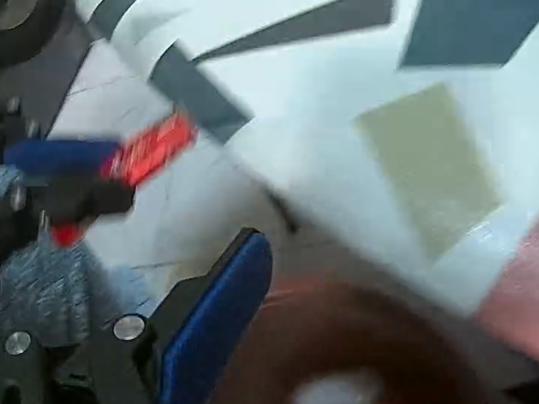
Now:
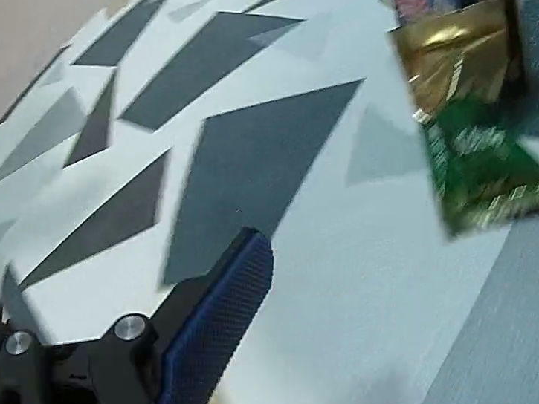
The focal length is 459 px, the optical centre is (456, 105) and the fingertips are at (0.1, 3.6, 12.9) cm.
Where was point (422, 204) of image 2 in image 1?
out of view
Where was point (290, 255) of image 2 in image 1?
[536, 62]
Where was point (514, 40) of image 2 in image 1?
out of view
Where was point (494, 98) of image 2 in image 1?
out of view
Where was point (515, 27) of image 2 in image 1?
out of view
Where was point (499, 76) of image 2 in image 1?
out of view
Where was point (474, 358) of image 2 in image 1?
out of view
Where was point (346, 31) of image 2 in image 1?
out of view
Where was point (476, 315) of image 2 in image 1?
out of view
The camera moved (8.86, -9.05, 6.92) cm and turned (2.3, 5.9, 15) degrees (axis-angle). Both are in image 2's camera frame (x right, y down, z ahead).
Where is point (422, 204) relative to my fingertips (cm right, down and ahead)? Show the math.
Same point in image 1: out of view, so can't triangulate
Depth ~ 20.6 cm
Right of the camera ~ -1.6 cm
Down from the camera ~ 4.6 cm
Offset = (right, down, depth) - fingertips = (-1.6, 4.6, 20.6) - (0.1, 3.6, 12.9) = (-1.7, 1.0, 7.7) cm
Would the fingertips close on that exact spot? no
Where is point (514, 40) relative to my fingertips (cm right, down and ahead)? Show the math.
Same point in image 1: out of view, so can't triangulate
Depth ~ 21.5 cm
Right of the camera = (x - centre x) * depth / focal length = (514 - 456) * 21.5 / 459 = 2.7 cm
Down from the camera = (y - centre y) * depth / focal length = (40 - 105) * 21.5 / 459 = -3.0 cm
Offset = (right, down, depth) - fingertips = (2.7, -3.0, 21.5) - (0.1, 3.6, 12.9) = (2.6, -6.6, 8.6) cm
Would the fingertips close on that exact spot? no
